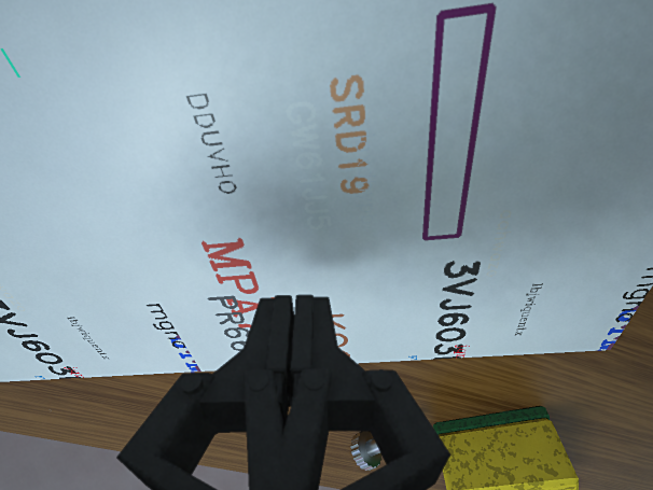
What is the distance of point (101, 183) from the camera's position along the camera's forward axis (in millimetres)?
106

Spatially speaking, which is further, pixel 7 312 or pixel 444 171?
pixel 7 312

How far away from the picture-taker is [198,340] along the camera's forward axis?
15.6cm

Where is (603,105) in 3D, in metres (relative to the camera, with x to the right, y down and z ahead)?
(0.069, -0.035, 0.091)

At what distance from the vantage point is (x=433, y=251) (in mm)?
122

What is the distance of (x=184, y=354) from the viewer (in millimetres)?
163

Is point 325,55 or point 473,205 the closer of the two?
point 325,55

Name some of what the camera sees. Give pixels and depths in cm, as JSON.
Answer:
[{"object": "bolt", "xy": [365, 450], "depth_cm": 20.1}, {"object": "sponge", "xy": [506, 459], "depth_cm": 17.7}]

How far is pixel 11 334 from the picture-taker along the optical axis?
0.155 metres

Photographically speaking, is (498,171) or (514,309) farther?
(514,309)

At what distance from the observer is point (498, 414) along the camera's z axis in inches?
7.59

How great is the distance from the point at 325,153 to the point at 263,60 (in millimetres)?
28

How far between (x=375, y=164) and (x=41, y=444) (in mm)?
563

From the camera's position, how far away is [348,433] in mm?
214

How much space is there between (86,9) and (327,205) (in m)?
0.074

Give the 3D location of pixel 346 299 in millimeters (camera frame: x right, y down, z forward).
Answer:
(8, 21, 138)

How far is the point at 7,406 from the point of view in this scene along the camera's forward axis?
198 mm

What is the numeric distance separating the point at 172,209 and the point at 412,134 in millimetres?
75
